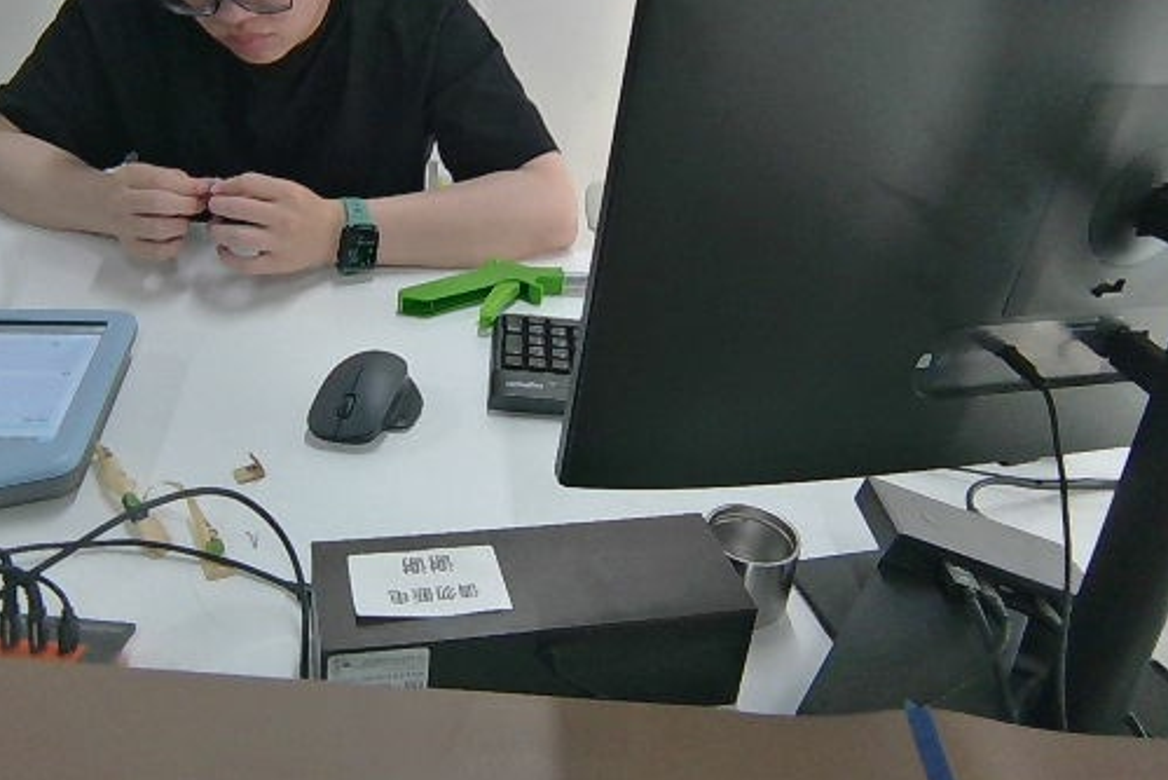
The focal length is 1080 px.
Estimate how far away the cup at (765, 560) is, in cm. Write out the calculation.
Physical size ≈ 6.4 cm
Endpoints: (741, 504), (785, 603)
Size in the image = sqrt((785 - 741)^2 + (603 - 504)^2) = 108 px
Depth = focal length * physical size / size in the image = 1080 * 6.4 / 108 = 64.0 cm
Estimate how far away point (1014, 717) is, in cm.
54.6
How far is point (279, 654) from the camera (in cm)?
60.1
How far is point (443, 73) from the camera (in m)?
1.103
